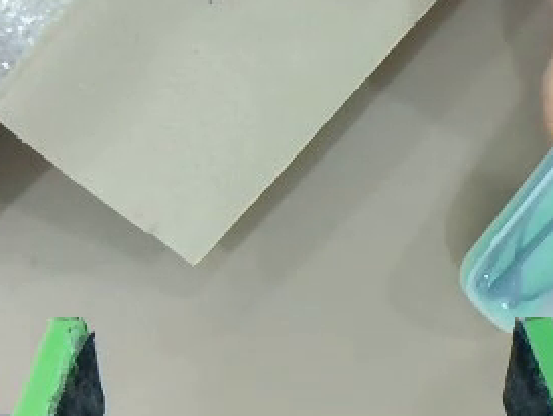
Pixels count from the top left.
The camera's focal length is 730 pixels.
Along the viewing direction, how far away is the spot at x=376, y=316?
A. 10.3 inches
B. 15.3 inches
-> B
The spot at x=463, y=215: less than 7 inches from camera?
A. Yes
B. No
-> B
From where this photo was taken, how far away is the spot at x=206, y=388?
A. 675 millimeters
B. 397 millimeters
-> B
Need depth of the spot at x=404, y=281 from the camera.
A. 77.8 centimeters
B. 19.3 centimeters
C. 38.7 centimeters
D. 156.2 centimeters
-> C
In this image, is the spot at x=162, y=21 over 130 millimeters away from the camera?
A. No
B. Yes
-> B
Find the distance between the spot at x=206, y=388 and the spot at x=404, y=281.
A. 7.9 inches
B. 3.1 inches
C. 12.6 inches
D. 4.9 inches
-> D
